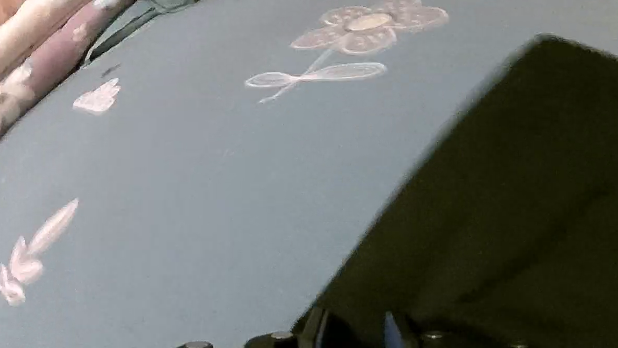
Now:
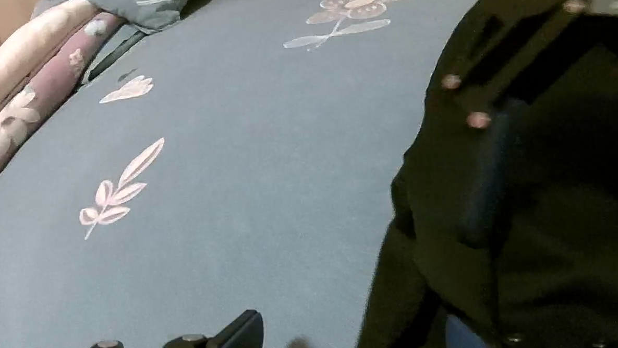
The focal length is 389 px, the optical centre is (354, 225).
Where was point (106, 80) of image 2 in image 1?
[94, 71]
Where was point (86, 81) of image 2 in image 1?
[87, 61]
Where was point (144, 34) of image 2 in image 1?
[156, 13]
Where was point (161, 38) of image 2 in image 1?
[164, 26]
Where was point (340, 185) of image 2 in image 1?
out of view
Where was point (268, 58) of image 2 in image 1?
[225, 96]
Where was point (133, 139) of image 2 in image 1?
[69, 179]
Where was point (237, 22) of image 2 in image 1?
[234, 22]
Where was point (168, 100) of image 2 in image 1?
[116, 131]
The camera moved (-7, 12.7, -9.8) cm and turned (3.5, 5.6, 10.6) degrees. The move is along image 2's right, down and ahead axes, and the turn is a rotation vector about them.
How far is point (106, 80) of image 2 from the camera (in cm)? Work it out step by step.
Same point in image 1: (94, 71)
Lens distortion: too large to triangulate
Depth by eye ≈ 61.1 cm
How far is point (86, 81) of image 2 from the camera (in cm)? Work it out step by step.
Same point in image 1: (87, 61)
Lens distortion: too large to triangulate
Depth by eye ≈ 67.5 cm
